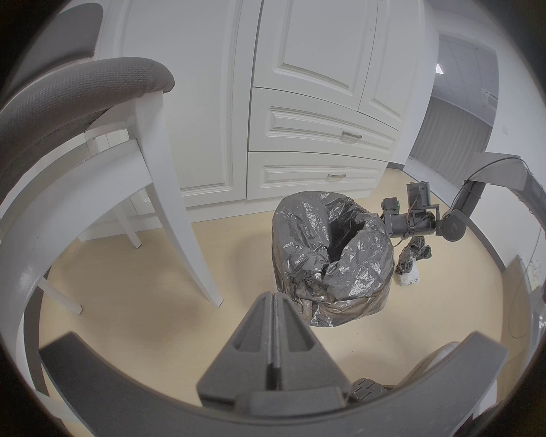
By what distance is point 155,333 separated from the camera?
244 mm

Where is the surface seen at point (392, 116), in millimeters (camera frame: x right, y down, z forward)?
(558, -476, 476)

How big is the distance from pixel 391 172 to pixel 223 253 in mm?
2066

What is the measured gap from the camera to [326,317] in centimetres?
17.0

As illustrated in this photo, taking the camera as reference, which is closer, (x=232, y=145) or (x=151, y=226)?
(x=232, y=145)

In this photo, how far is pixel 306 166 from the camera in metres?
0.53

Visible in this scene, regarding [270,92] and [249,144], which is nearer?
[270,92]

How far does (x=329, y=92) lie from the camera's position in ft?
1.16

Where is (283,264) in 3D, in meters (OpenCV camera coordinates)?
(0.015, 0.062, 0.196)

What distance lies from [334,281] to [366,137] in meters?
0.64

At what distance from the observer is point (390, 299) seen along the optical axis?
37.2cm

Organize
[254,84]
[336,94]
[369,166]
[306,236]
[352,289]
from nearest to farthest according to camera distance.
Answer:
[352,289]
[306,236]
[254,84]
[336,94]
[369,166]

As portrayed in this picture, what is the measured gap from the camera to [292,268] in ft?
0.61

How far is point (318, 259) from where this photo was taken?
0.19m

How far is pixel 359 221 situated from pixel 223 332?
38.9cm

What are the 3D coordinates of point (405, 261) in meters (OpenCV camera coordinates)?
(0.464, 0.147, 0.392)

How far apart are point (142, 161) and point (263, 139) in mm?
382

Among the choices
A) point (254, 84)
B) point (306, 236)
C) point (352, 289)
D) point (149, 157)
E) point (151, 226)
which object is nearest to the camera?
point (149, 157)

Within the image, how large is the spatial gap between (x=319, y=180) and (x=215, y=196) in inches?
16.65

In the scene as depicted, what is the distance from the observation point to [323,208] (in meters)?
0.29

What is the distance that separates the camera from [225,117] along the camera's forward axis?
1.078ft

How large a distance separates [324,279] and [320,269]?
14 mm

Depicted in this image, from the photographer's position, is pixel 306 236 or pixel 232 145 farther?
pixel 232 145
